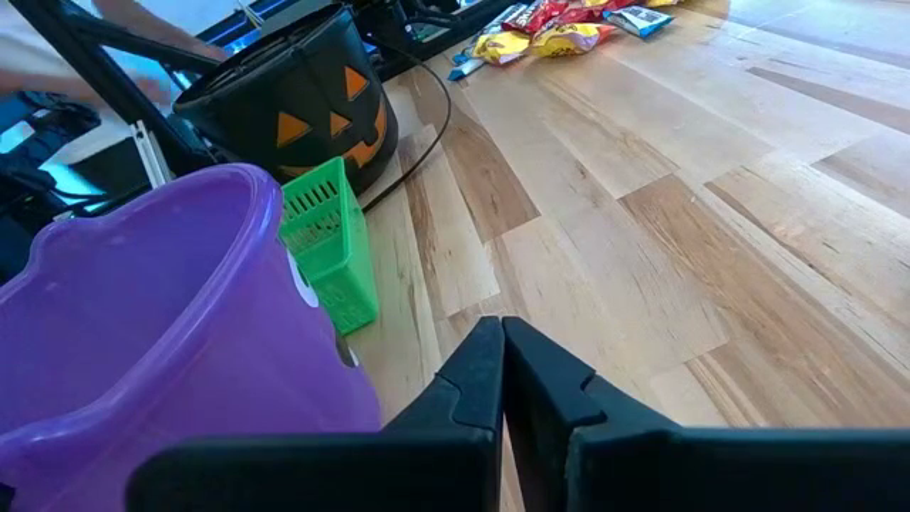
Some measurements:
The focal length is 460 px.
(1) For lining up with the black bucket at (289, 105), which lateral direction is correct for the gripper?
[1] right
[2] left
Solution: [2] left
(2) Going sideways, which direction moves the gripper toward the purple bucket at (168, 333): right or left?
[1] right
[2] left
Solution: [2] left
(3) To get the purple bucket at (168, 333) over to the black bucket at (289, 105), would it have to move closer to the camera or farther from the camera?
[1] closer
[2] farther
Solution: [2] farther
